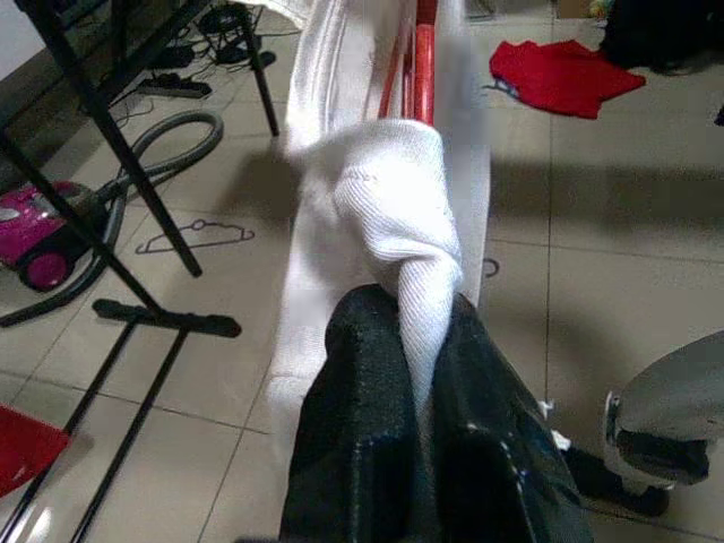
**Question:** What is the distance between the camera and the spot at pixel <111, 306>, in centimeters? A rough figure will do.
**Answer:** The spot at pixel <111, 306> sits about 106cm away.

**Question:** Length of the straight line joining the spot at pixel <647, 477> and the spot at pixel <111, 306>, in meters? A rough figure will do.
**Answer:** Straight line: 1.08m.

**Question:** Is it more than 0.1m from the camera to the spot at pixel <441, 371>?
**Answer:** no

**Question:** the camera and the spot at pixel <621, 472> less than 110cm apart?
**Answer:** yes

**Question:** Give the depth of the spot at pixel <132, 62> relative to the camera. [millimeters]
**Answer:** Around 807mm.

